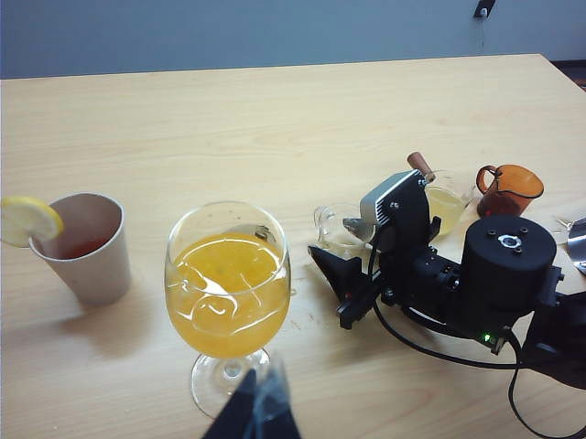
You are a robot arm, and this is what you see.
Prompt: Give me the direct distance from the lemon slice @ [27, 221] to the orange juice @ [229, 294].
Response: 0.215 m

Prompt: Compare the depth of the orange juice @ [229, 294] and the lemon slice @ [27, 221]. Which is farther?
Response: the lemon slice

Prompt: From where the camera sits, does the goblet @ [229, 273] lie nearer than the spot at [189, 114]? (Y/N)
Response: Y

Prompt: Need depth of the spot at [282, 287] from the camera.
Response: 0.251 m

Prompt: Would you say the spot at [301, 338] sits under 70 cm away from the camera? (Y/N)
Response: Y

